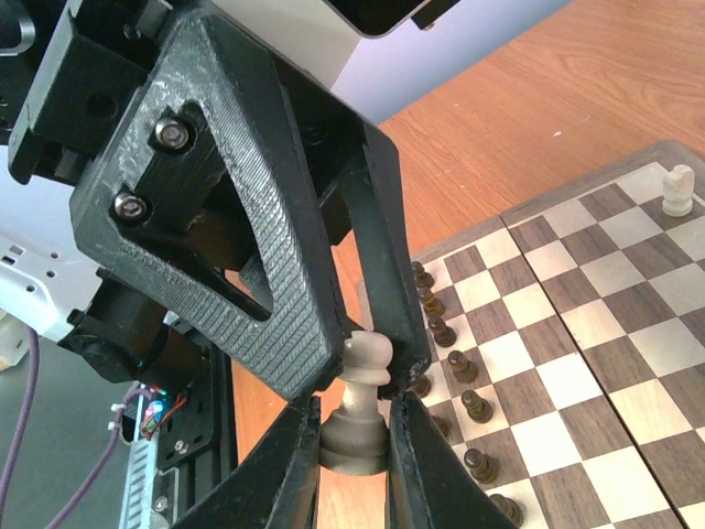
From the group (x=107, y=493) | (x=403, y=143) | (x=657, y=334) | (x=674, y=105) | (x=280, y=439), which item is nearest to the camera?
(x=280, y=439)

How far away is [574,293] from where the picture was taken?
299mm

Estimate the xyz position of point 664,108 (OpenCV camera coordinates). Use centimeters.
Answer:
(28.8, -14.2, 39.3)

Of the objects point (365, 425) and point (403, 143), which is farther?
point (403, 143)

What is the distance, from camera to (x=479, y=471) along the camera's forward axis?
0.245 m

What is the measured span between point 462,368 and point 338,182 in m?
0.201

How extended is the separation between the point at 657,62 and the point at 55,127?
1.749 feet

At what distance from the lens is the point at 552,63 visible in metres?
0.518

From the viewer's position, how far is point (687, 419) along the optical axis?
226mm

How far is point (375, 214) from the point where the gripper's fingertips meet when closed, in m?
0.048

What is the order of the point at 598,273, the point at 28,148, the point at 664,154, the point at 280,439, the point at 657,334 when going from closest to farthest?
1. the point at 280,439
2. the point at 28,148
3. the point at 657,334
4. the point at 598,273
5. the point at 664,154

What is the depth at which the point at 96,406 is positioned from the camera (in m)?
0.544

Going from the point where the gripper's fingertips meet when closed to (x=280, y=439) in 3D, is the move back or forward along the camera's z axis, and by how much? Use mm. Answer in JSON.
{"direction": "back", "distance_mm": 27}

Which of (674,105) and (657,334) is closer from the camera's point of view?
(657,334)

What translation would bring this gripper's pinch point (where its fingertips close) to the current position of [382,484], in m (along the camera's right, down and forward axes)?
(0.020, 0.125, 0.210)

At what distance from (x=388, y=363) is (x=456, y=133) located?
0.480 meters

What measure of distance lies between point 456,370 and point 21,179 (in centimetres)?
25.7

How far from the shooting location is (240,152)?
0.281ft

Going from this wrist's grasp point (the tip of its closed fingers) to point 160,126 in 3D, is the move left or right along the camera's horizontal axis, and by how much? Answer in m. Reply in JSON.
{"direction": "left", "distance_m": 0.044}

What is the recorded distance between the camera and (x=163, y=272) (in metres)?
0.097

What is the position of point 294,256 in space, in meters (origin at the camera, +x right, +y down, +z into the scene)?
(-0.011, -0.001, 0.079)

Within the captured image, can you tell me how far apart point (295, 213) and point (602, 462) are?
0.789 ft

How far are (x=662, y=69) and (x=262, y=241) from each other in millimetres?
507

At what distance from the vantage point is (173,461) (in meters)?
0.401

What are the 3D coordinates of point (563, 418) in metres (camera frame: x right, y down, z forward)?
(0.126, 0.093, 0.254)

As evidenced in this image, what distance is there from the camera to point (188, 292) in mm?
93
